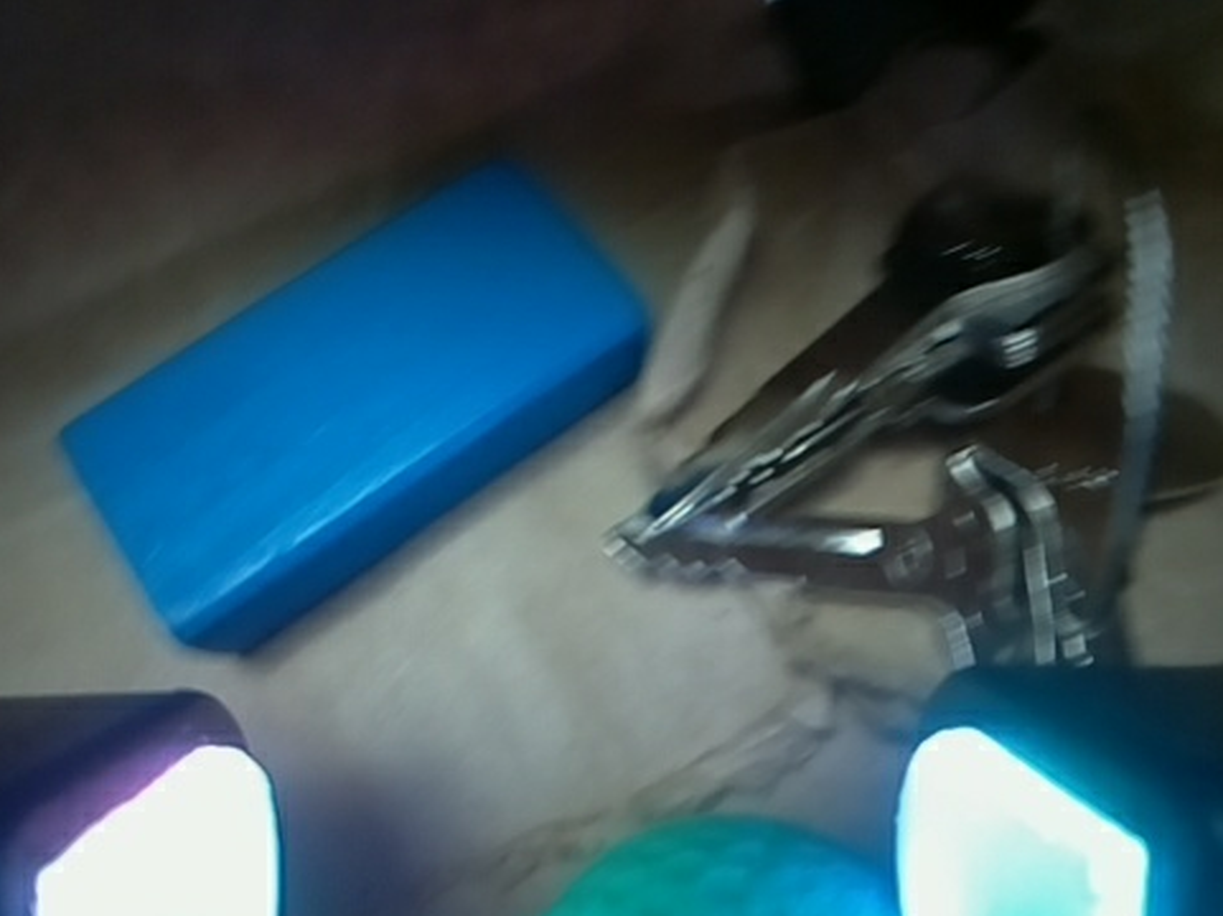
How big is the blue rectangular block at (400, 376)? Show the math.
Actual size ≈ 6.0 cm
Edge pixels: (128, 558), (594, 248)
Size in the image = sqrt((594 - 128)^2 + (558 - 248)^2) = 560 px
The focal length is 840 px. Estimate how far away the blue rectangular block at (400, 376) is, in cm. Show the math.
Depth = focal length * actual size / size in the image = 840 * 6.0 / 560 = 9.0 cm
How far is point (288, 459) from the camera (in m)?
0.088
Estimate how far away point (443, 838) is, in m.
0.086
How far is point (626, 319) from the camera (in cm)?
9.3
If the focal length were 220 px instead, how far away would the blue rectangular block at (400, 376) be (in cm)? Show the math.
Depth = focal length * actual size / size in the image = 220 * 6.0 / 560 = 2.4 cm
